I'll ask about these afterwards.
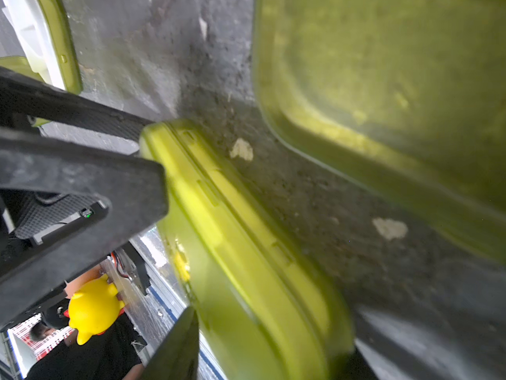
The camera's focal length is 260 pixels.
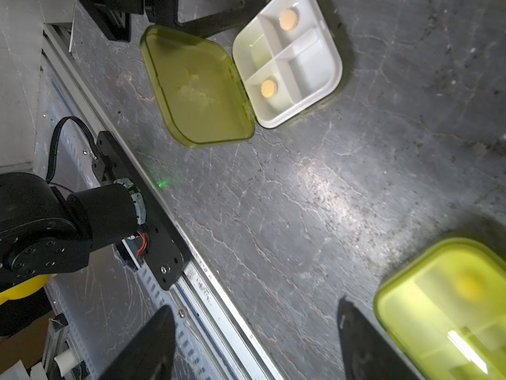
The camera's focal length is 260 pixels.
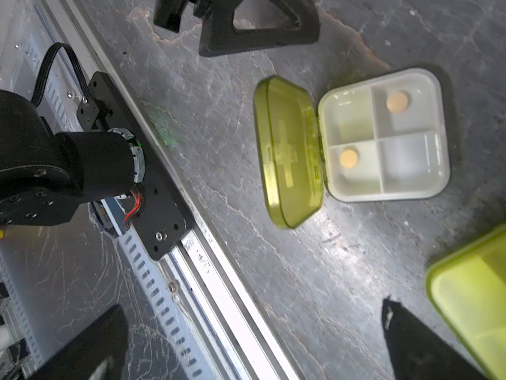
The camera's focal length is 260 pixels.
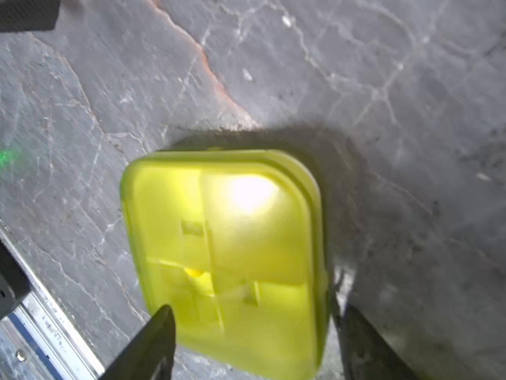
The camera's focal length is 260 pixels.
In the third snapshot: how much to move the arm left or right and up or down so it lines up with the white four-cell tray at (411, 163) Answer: right 0.090 m, up 0.018 m
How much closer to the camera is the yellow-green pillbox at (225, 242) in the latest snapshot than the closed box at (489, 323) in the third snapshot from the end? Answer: 0.047 m
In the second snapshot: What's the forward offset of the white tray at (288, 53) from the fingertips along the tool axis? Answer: about 0.116 m
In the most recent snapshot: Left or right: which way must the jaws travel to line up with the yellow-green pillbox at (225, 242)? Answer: left
